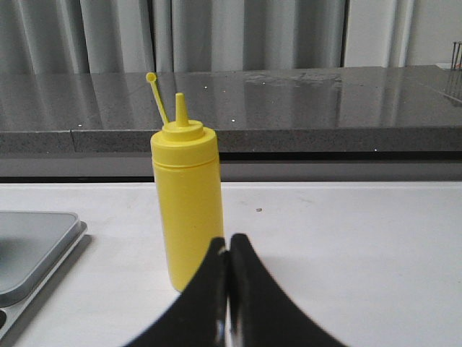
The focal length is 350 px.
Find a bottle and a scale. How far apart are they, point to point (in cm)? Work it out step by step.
Bottle: pixel (185, 146), depth ≈ 31.1 cm
Scale: pixel (37, 240), depth ≈ 41.1 cm
Difference in the image plane ≈ 20.7 cm
Depth difference = 41.1 − 31.1 = 10.0 cm
Straight-line distance = √(difference in the image plane² + depth difference²) = √(20.7² + 10.0²) = 23.0 cm
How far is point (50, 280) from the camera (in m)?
0.400
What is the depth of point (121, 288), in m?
0.384
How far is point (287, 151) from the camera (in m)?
0.577
